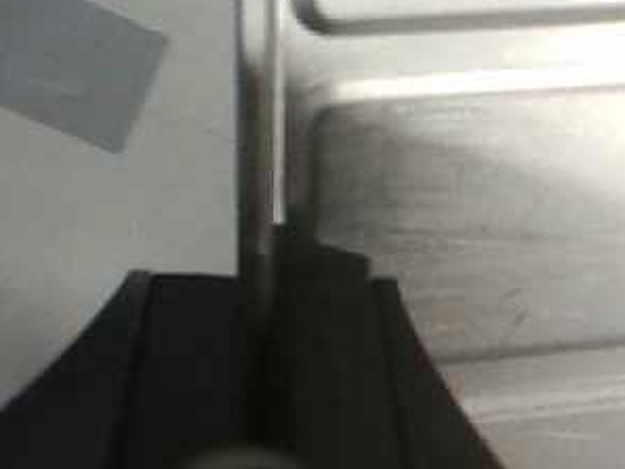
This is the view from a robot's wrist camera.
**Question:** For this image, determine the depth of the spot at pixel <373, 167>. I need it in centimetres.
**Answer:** 13.5

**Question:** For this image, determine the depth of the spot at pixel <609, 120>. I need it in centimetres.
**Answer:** 14.3

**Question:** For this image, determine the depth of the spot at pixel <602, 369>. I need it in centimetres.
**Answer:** 15.9

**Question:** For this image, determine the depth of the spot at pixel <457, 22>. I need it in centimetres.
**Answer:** 12.9

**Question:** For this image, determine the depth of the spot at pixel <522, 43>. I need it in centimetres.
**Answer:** 13.4

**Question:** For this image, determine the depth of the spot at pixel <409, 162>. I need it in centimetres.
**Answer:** 13.6

